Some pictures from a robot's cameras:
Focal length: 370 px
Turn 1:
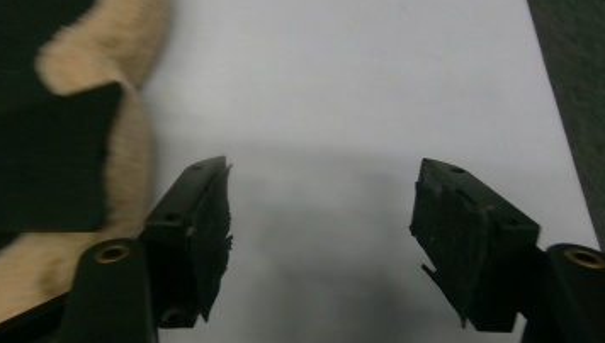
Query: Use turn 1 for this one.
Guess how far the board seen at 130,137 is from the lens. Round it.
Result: 13cm
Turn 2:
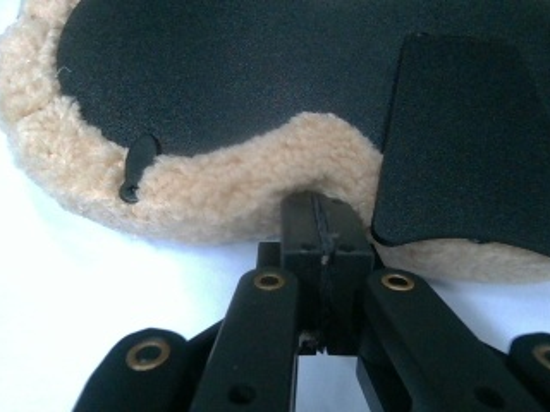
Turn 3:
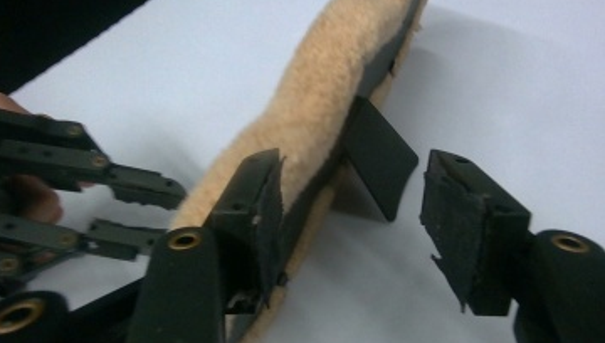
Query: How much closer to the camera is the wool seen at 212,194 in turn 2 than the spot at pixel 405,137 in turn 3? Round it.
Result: 17cm
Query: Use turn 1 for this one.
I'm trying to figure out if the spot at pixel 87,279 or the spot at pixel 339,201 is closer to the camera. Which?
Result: The spot at pixel 87,279
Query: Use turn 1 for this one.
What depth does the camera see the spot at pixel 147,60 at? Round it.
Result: 16cm
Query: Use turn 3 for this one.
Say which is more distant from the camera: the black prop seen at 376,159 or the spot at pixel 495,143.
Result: The spot at pixel 495,143
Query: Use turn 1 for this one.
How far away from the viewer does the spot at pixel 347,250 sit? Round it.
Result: 13cm
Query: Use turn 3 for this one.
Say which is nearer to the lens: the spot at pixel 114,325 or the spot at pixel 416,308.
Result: The spot at pixel 114,325
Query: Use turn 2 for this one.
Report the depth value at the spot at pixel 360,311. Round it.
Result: 8cm
